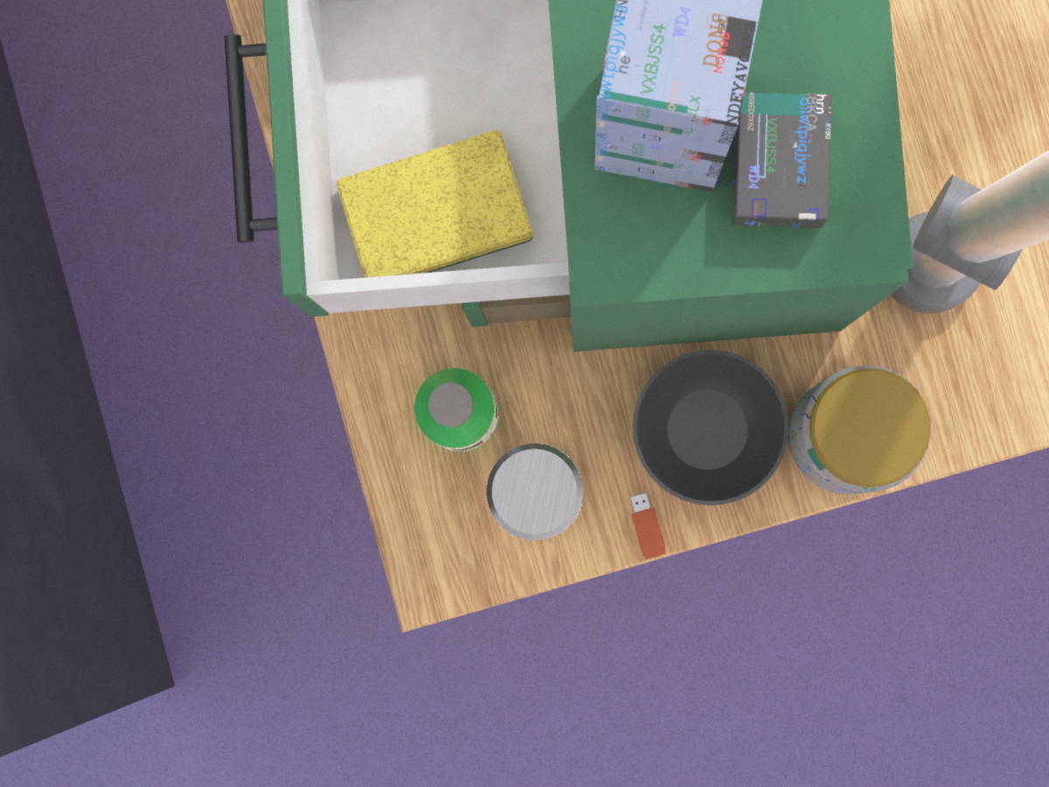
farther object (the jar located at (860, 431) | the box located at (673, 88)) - The jar.
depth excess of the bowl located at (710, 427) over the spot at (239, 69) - 0.2 meters.
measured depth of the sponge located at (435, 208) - 1.2 meters.
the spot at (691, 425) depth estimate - 1.4 meters.
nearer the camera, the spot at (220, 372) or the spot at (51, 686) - The spot at (51, 686).
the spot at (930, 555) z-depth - 2.1 meters.
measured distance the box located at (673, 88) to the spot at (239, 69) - 0.4 meters.
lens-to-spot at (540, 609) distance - 2.1 meters.
